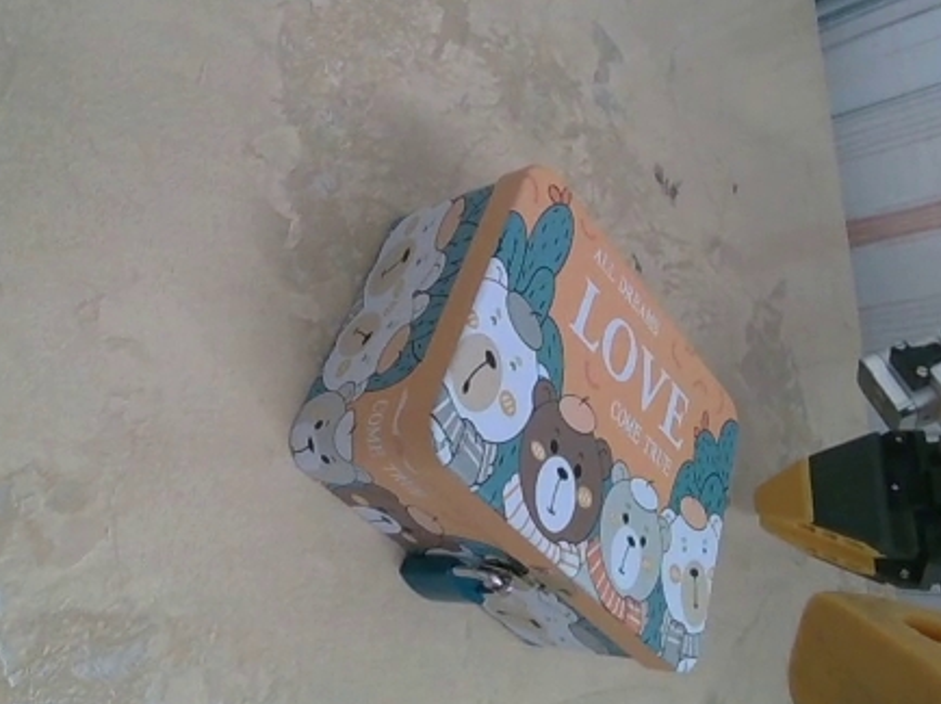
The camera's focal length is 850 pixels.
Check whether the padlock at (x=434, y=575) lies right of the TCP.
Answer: yes
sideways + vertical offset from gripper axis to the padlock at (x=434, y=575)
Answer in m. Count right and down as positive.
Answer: [0.028, 0.154]
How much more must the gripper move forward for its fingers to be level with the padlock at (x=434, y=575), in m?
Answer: 0.179
